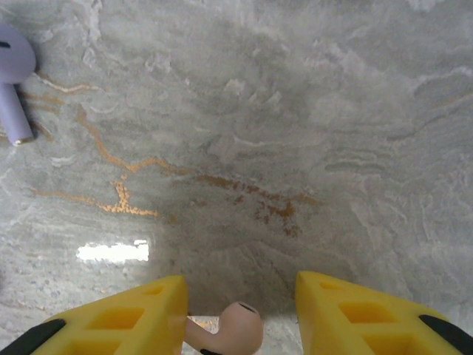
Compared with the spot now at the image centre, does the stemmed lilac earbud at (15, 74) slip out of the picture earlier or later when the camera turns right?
earlier
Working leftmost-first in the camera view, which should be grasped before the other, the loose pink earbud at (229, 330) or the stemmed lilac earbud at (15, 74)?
the stemmed lilac earbud
